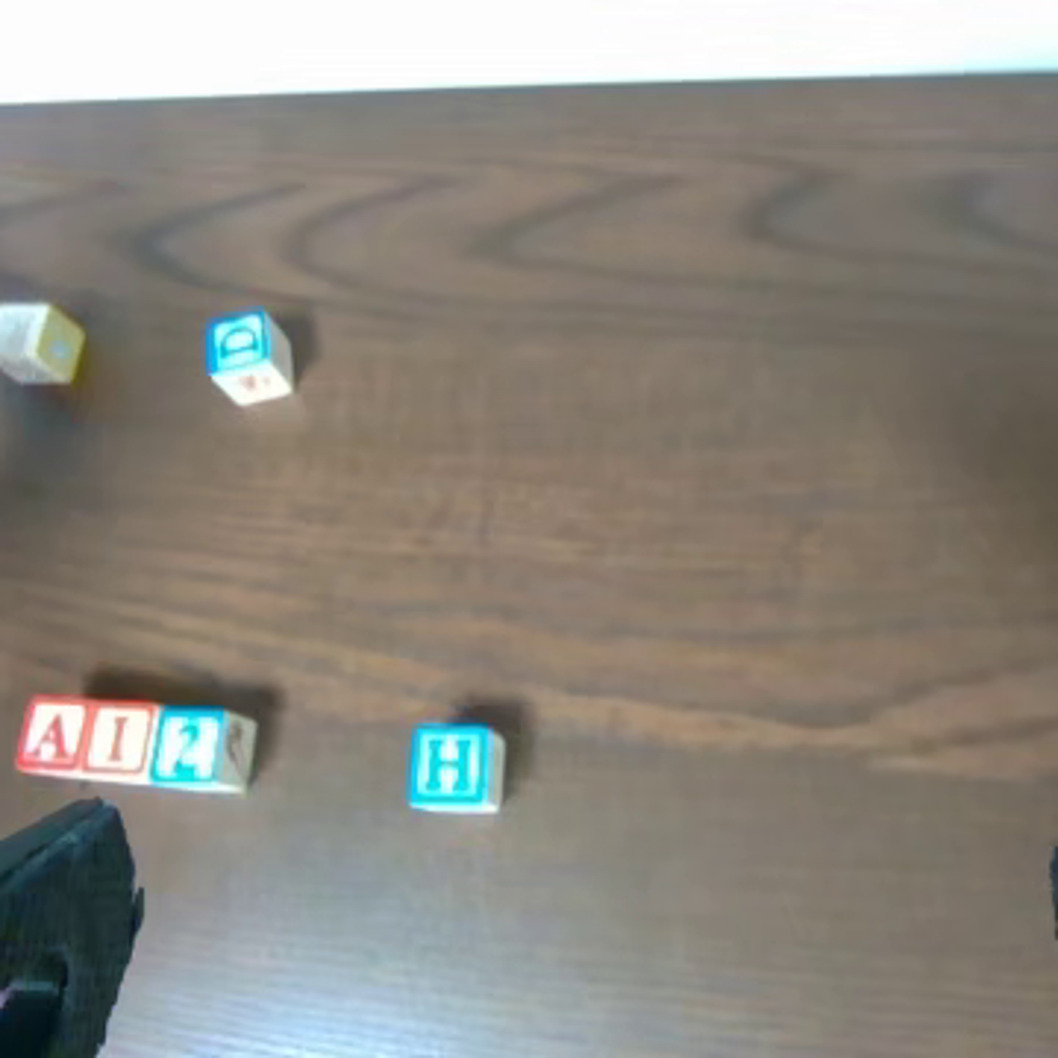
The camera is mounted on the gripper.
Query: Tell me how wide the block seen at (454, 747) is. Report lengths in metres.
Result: 0.036 metres
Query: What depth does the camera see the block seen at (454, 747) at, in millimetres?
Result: 370 millimetres
